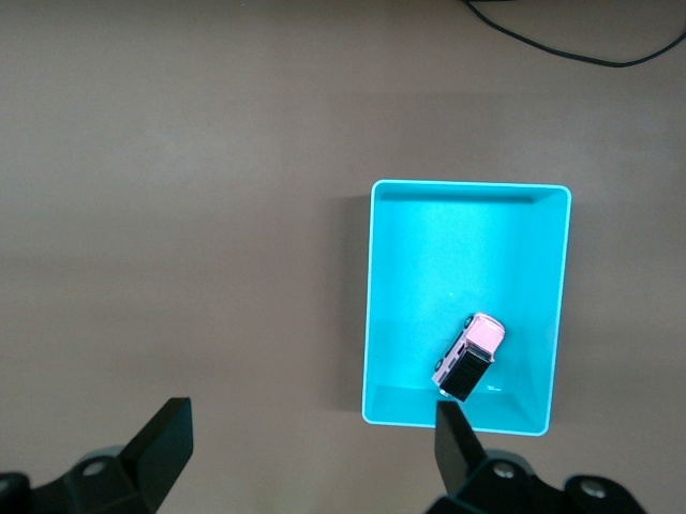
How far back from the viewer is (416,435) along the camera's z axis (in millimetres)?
637

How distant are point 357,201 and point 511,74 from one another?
279 mm

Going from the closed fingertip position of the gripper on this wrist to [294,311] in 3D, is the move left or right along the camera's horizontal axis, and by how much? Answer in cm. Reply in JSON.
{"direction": "left", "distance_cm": 6.8}

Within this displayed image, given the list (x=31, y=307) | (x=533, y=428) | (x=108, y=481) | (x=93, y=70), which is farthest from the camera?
(x=31, y=307)

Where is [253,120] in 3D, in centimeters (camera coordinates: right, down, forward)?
(-13.8, -20.6, 61.7)

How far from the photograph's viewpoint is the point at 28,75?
644mm

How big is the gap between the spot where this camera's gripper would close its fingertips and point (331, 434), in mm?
532

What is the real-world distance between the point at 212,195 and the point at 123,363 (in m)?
0.315

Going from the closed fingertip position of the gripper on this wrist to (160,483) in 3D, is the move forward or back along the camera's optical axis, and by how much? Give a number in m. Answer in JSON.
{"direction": "back", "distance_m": 0.040}

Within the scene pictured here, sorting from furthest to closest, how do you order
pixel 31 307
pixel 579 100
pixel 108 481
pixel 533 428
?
pixel 31 307
pixel 579 100
pixel 533 428
pixel 108 481

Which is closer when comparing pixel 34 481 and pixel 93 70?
pixel 93 70

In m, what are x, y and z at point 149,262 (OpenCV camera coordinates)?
(-0.311, 0.007, 0.654)

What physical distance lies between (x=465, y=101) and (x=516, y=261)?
24.1 centimetres

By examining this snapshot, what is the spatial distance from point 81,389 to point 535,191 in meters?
0.761

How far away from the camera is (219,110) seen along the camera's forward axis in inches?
24.43

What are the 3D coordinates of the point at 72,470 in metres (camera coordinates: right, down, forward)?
(-0.069, 0.054, 0.104)

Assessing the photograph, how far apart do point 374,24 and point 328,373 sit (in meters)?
0.519

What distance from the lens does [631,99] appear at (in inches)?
22.17

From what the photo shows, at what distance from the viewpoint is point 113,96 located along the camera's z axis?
24.96 inches

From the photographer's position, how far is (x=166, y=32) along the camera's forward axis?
0.617m

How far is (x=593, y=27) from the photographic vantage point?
1.834ft

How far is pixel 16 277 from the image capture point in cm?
67.9

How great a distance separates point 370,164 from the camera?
0.606 meters

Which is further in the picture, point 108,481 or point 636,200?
point 636,200

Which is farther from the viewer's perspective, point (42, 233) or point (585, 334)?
point (42, 233)

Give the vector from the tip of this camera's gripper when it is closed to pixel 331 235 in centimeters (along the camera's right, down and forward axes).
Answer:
(-1.0, -9.5, 45.8)

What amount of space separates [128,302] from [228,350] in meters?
0.182
